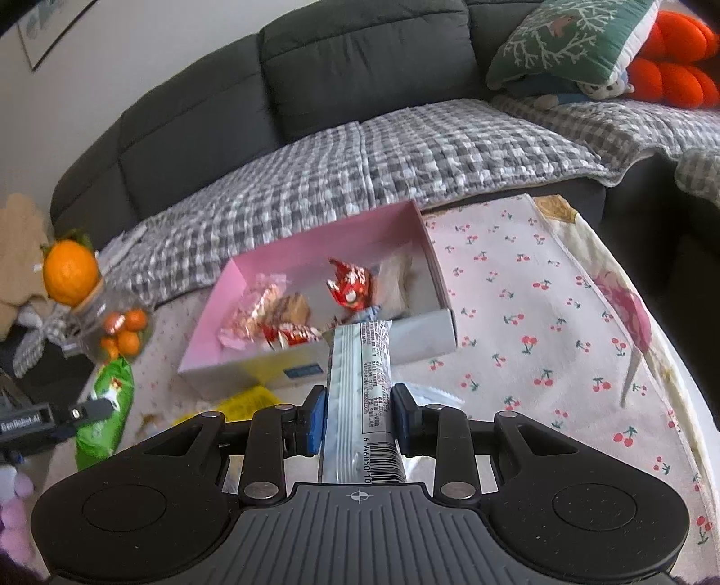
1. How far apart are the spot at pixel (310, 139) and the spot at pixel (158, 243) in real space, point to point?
444 millimeters.
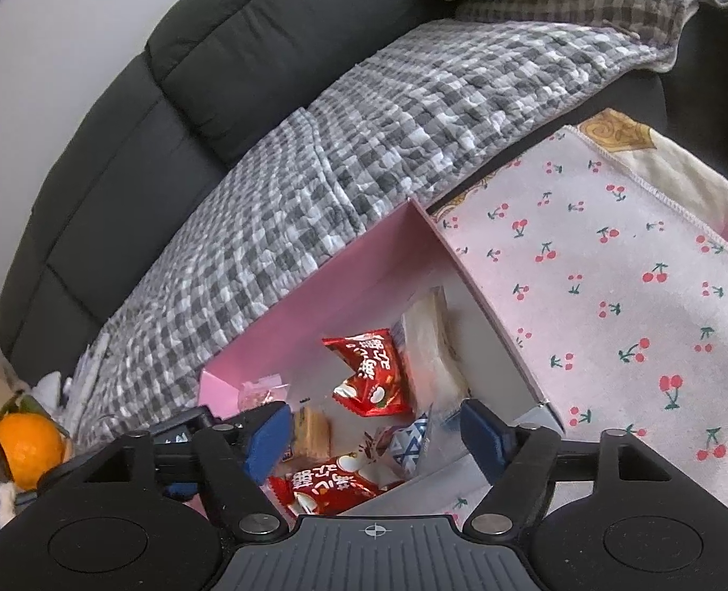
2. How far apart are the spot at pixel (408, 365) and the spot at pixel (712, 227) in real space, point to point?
207 millimeters.
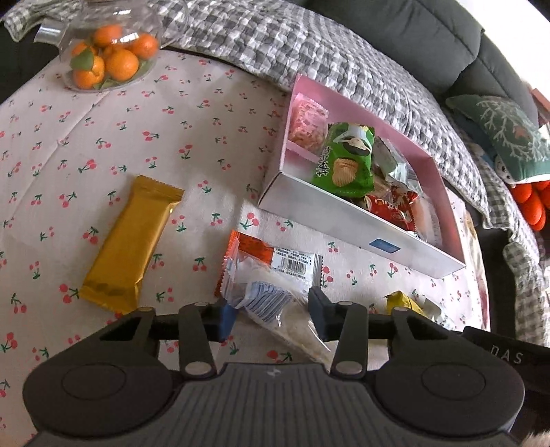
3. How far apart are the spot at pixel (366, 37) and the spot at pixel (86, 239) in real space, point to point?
837 millimeters.
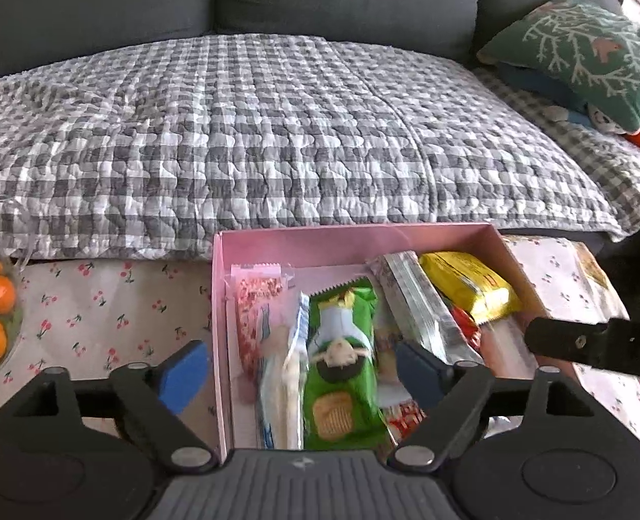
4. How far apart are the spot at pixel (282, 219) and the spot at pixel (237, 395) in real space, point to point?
149 millimeters.
